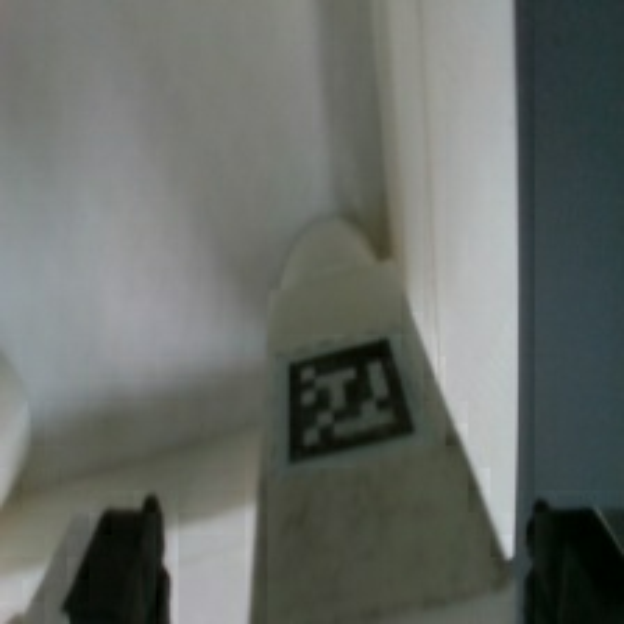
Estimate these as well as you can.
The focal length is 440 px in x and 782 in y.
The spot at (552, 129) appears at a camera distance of 0.14 m.
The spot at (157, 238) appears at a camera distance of 0.14 m.
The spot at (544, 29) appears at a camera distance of 0.13 m.
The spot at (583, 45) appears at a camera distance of 0.13 m.
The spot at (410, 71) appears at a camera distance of 0.10 m.
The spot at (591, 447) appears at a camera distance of 0.16 m.
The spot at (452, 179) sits 0.11 m from the camera.
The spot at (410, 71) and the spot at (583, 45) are 0.07 m apart.
